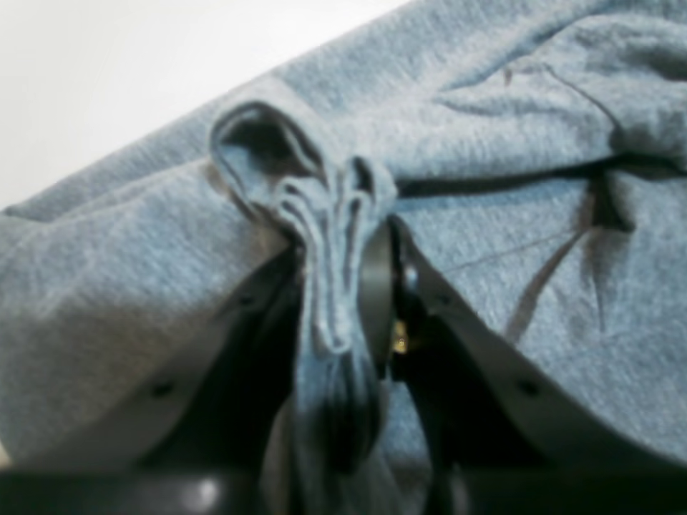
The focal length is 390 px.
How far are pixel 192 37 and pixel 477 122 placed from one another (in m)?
0.128

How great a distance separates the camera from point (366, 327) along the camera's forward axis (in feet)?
0.320

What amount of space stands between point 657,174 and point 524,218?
1.92 inches

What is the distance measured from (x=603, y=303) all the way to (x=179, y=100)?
190 millimetres

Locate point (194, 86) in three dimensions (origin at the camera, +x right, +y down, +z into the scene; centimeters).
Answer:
(-6.4, -7.4, 16.9)

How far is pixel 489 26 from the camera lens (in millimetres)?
147

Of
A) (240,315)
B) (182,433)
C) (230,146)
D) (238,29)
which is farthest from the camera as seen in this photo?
(238,29)

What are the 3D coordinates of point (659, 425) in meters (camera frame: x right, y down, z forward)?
(0.116, 0.062, 0.138)

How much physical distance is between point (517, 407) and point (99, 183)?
6.52 inches

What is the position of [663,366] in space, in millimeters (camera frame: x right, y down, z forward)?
(119, 40, 140)

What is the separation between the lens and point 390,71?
0.148m

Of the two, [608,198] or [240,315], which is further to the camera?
[608,198]

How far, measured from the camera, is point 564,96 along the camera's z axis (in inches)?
4.85

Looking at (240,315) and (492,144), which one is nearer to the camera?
(240,315)

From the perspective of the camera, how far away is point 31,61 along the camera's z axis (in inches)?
6.87

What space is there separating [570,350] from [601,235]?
45 millimetres

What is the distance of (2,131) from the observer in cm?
17.4

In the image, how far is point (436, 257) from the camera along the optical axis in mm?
151

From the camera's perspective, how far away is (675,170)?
14.0 centimetres

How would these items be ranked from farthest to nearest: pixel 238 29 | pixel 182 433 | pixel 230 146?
1. pixel 238 29
2. pixel 230 146
3. pixel 182 433

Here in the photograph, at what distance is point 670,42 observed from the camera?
121 mm

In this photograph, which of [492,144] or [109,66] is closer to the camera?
[492,144]

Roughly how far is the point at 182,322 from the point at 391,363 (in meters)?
0.070
